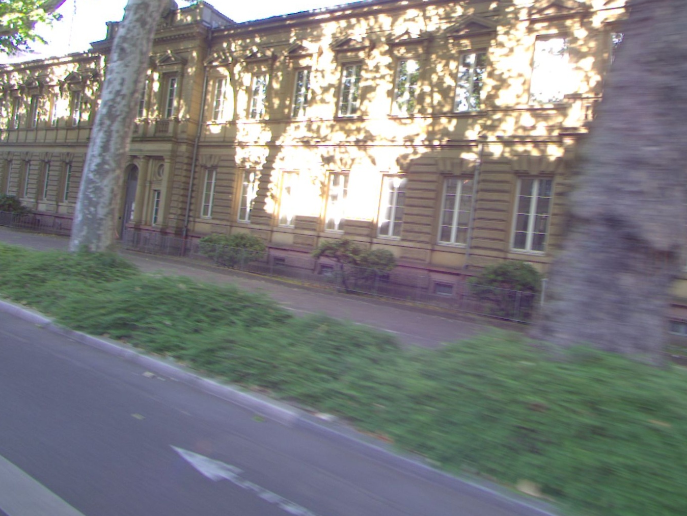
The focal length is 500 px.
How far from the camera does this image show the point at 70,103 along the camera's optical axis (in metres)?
31.7

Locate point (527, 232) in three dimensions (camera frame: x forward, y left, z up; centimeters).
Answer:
(1493, -564, 76)

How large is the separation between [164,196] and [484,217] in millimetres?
15564

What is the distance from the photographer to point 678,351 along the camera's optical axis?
10733mm

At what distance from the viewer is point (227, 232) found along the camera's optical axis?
22921mm

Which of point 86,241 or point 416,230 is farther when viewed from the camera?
point 416,230

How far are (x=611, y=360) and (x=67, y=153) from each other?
3353cm

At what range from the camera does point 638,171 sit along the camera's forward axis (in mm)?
4034

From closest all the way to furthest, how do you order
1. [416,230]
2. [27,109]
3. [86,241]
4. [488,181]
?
[86,241]
[488,181]
[416,230]
[27,109]

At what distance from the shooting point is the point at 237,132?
75.6 ft

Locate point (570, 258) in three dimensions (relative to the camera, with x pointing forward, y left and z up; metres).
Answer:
(4.40, -2.06, 0.00)

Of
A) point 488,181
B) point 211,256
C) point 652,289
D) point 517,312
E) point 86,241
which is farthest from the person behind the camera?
point 211,256

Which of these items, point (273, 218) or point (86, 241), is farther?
point (273, 218)

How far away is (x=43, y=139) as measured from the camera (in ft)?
109

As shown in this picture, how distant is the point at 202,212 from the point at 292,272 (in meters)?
6.81

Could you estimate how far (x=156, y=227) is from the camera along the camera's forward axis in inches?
957

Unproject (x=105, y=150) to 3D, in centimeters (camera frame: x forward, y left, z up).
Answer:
(996, 446, 196)

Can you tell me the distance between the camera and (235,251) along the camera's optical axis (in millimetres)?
19053

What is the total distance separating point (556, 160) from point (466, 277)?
4.30 meters

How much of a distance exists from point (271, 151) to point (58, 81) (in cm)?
1849

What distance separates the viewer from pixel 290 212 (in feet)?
69.8

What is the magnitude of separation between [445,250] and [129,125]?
10235 millimetres

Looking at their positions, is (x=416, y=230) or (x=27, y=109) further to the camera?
(x=27, y=109)
